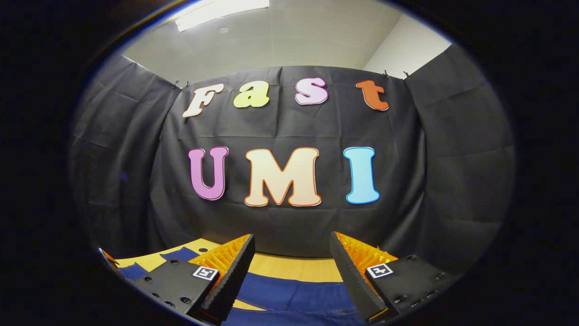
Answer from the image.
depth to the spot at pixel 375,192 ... 24 inches
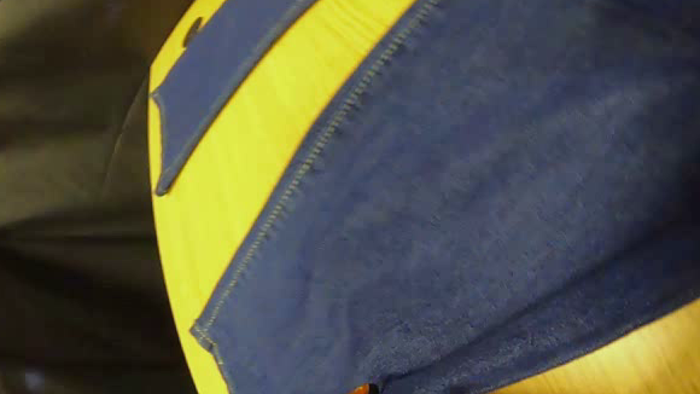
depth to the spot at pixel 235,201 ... 11 inches
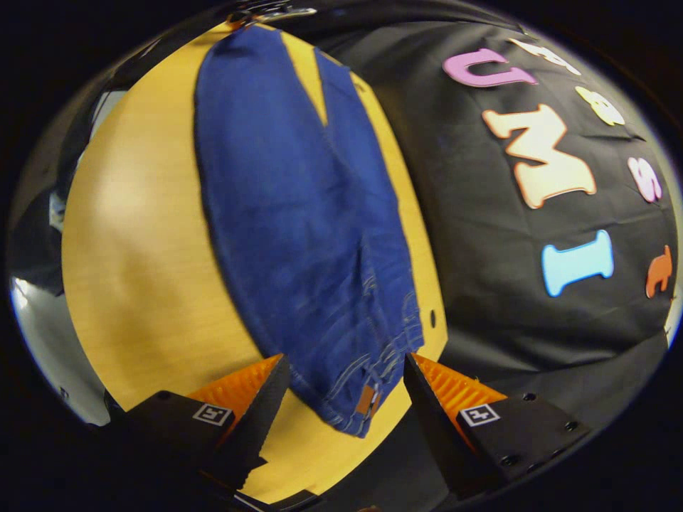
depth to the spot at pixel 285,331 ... 7 inches
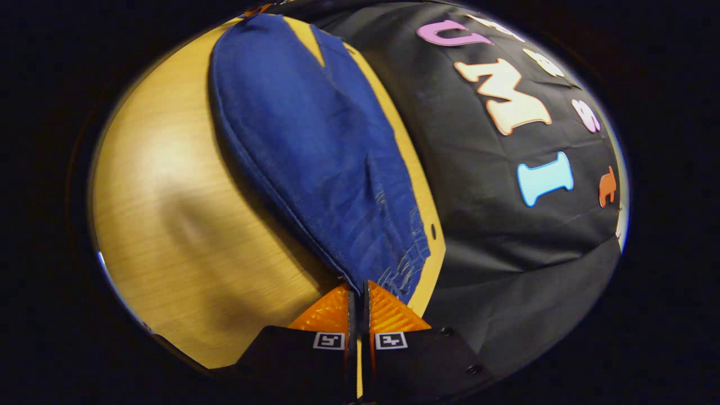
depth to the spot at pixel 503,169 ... 18 inches
